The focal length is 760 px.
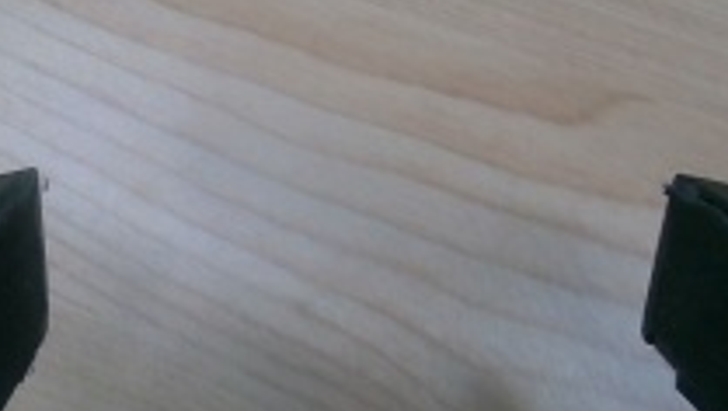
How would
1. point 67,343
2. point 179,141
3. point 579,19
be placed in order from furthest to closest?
point 579,19, point 179,141, point 67,343

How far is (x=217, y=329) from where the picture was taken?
0.126m

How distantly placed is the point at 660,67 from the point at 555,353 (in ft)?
0.227

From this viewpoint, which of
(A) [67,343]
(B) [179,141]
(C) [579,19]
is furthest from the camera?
(C) [579,19]

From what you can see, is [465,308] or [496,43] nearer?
[465,308]

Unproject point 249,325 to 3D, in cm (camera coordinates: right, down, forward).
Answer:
(-2.0, 2.0, 12.7)

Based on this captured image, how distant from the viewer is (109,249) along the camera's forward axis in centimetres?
13.1

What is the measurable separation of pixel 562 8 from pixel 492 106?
3.3 centimetres

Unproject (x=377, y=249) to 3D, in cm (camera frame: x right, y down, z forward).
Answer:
(0.2, 0.8, 13.7)

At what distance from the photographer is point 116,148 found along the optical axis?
0.465 ft

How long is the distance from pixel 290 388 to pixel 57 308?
0.042 m

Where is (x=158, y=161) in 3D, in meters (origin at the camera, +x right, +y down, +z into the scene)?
(-0.039, -0.008, 0.141)

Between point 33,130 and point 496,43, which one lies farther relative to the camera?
point 496,43

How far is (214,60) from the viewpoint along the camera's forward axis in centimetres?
15.4

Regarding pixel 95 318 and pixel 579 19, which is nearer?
pixel 95 318

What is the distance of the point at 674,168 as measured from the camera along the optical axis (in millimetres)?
152

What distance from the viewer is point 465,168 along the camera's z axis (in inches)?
5.79

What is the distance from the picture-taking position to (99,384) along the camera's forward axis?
0.119 meters

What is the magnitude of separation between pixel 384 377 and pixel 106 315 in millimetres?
48

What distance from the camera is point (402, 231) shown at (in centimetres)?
13.9

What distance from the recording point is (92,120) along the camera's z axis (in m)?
0.144

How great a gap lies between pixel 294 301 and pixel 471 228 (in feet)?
0.115

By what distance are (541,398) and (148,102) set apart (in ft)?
0.297
